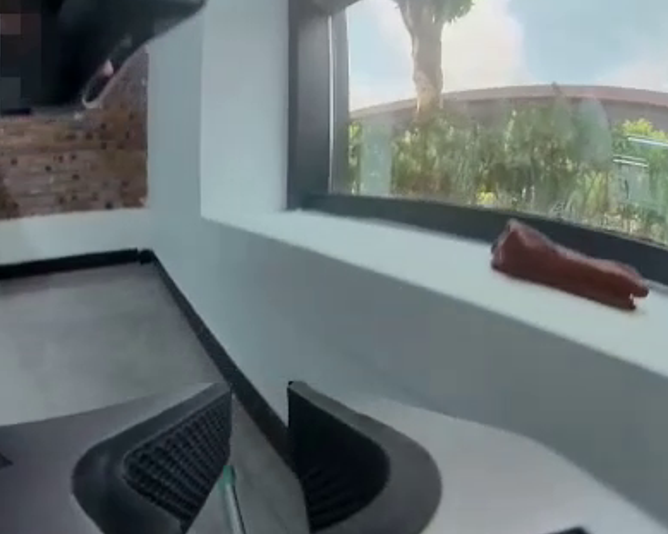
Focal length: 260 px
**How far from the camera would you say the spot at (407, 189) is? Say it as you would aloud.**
twenty-four inches

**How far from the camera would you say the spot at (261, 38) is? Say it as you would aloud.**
twenty inches

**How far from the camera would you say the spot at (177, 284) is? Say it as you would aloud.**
thirty-one inches

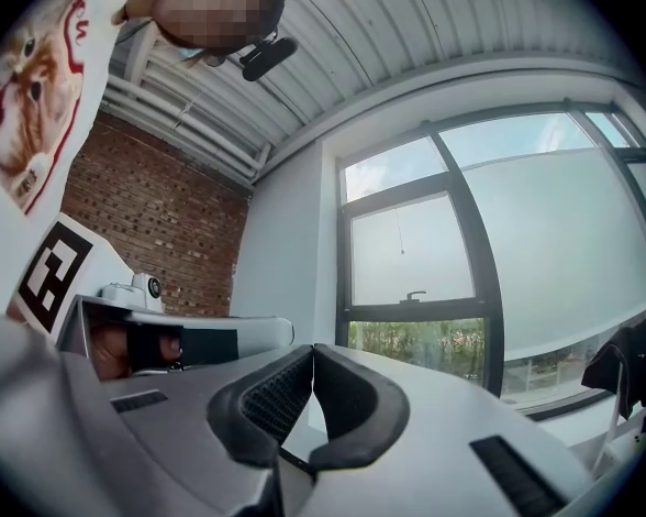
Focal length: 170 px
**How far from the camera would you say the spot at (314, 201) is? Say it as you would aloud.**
forty-eight inches

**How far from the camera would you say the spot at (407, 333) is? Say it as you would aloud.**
thirty-seven inches

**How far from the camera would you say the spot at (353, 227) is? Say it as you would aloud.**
fifty-four inches

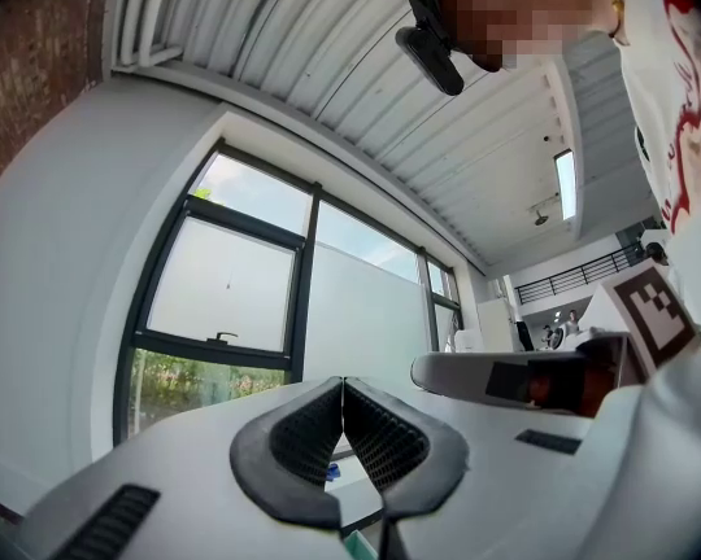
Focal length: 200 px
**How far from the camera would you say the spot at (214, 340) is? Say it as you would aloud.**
thirty-six inches

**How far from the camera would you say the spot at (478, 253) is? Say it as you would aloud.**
one hundred forty-five inches

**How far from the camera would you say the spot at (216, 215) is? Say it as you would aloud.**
forty-two inches

